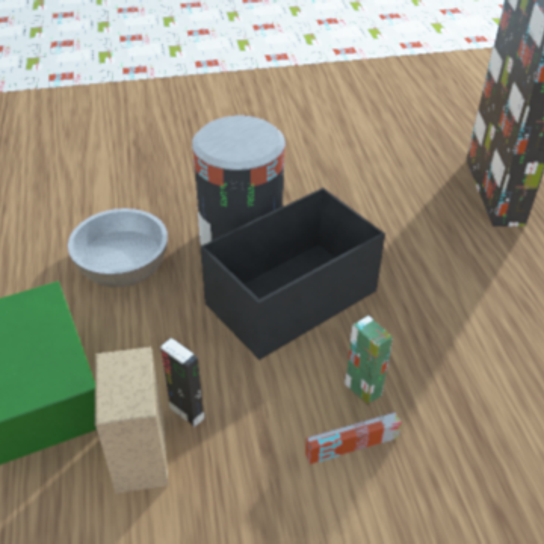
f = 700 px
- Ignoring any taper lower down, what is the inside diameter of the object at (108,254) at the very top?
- 7.6 centimetres
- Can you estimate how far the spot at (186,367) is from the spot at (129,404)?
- 5.0 centimetres
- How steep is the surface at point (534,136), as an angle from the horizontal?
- 90°
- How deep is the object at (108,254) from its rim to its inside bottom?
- 1.9 centimetres
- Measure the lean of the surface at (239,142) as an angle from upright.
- 90°
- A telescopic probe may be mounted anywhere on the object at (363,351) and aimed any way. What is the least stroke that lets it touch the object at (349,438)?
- 2.3 centimetres
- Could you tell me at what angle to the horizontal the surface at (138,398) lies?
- 0°
